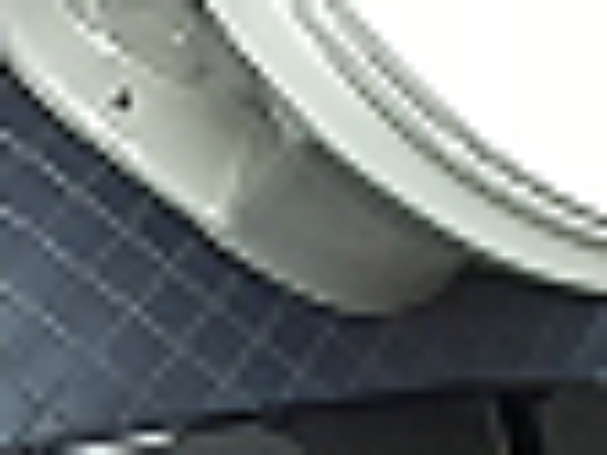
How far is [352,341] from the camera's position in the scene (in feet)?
3.218

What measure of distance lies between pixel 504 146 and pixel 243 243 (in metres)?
0.413

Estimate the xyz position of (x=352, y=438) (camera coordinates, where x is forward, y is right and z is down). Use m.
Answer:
(0.696, 0.036, 0.149)

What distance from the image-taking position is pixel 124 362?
89.9 cm

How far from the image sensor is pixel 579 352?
107.8 centimetres

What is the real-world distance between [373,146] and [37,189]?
43.7 centimetres

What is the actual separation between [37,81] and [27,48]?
29mm

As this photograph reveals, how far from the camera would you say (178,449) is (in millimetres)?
626

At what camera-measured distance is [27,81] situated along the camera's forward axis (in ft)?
3.064

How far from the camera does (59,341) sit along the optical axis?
888mm

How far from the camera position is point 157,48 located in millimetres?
930

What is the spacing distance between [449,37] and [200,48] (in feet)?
1.262

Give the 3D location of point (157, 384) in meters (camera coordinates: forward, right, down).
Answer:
(0.902, -0.122, 0.138)

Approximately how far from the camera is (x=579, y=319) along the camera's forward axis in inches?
42.99

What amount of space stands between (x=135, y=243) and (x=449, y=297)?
0.324m

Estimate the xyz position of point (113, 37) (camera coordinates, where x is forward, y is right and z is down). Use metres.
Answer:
(0.937, -0.163, -0.171)

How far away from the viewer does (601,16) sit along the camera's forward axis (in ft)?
2.035

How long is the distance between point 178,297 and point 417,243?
23.6 cm
